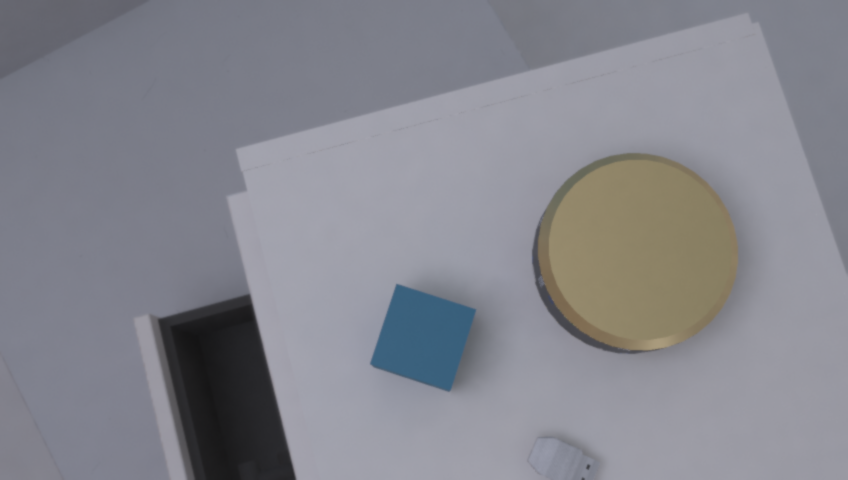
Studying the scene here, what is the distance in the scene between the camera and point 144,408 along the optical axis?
33.85 inches

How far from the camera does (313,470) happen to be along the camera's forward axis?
45.5cm

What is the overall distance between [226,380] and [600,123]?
1.598 feet

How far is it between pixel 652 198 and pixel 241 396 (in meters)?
0.51

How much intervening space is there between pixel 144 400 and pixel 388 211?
48.1cm

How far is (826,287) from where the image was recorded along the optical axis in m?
0.46

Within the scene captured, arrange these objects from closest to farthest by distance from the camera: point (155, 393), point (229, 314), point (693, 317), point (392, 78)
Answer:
point (693, 317)
point (155, 393)
point (229, 314)
point (392, 78)

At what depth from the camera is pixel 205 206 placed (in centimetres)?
88.9

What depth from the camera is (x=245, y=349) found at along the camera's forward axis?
85.4 cm

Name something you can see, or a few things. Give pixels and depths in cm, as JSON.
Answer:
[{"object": "cube", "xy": [423, 337], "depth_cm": 41.7}]

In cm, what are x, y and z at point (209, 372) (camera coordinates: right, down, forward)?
(-18.2, 11.2, 85.1)

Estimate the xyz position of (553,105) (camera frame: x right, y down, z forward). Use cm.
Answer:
(6.1, -6.3, 47.0)

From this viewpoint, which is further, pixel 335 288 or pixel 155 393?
pixel 155 393

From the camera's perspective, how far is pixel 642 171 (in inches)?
16.87

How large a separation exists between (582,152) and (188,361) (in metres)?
0.44

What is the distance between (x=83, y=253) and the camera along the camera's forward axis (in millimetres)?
882

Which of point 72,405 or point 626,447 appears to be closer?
point 626,447

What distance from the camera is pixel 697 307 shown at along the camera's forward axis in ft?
1.37
